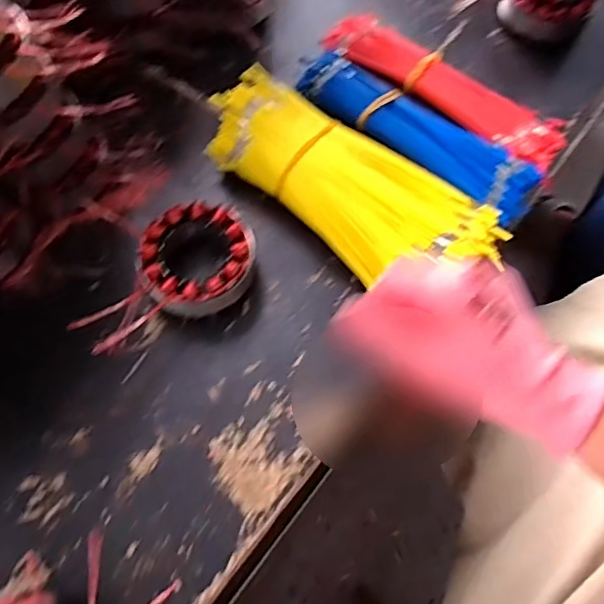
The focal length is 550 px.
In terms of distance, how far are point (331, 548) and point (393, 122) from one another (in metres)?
0.662

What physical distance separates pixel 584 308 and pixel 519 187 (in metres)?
0.126

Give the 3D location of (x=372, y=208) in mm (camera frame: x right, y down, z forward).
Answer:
(55, -72, 424)

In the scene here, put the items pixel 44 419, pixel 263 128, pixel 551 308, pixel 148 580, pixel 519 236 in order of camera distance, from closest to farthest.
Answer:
pixel 148 580 → pixel 44 419 → pixel 263 128 → pixel 551 308 → pixel 519 236

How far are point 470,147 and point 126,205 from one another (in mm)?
311

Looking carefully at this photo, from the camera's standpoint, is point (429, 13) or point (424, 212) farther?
point (429, 13)

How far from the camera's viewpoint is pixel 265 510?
370mm

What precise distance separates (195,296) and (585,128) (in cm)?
93.8

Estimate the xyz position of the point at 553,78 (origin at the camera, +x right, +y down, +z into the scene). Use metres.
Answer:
(0.268, -0.238, 0.587)

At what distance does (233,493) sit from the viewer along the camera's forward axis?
37.5cm

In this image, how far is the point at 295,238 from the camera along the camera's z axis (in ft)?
1.541

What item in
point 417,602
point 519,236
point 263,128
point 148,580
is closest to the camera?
point 148,580

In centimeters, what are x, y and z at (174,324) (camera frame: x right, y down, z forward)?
(-10.1, 1.8, 43.4)

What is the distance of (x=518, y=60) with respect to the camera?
1.895 feet

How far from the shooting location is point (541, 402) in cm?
30.0

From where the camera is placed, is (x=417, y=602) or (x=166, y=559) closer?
(x=166, y=559)

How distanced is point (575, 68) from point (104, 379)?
55.6 centimetres

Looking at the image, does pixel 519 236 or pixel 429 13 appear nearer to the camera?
pixel 429 13

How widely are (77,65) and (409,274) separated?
27.1 cm

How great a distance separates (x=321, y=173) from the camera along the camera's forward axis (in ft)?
1.434

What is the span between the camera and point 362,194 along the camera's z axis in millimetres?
428

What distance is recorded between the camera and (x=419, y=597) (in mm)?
845

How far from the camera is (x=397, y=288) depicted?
1.011 feet
